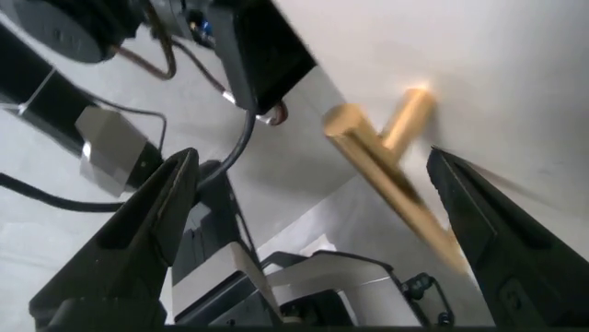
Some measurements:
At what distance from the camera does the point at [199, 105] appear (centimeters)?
64.1
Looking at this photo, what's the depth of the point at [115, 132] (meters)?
0.379
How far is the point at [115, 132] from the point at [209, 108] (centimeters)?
28.9
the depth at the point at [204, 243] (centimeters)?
44.2
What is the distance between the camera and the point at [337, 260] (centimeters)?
59.5
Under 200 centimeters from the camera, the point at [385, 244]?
Yep.
